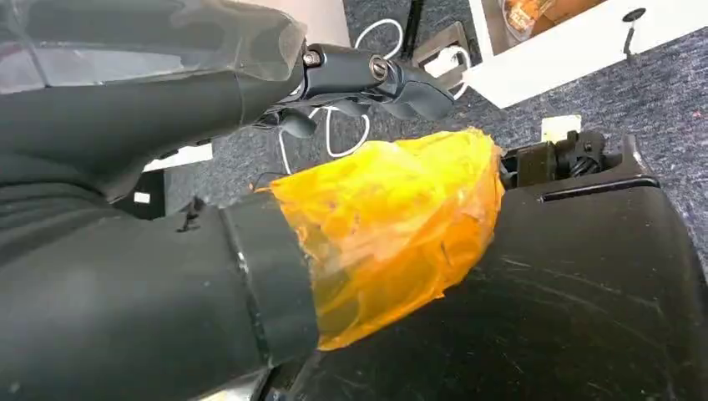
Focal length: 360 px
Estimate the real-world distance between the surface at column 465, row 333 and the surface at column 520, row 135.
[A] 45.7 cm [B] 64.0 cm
[B]

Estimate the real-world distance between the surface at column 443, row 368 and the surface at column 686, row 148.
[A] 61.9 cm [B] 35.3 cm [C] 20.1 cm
[A]

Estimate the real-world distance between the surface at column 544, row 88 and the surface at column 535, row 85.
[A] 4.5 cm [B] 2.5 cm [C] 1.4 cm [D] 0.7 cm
[B]

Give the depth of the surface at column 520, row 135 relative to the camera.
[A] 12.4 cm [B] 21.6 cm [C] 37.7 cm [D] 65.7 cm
[D]

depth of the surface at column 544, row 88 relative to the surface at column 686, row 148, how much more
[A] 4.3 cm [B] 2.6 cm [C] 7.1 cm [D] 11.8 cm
[D]

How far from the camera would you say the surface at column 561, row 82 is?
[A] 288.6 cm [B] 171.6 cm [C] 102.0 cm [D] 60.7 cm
[D]

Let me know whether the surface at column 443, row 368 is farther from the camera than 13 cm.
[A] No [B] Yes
[A]

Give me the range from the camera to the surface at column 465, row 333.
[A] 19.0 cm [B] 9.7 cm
[B]

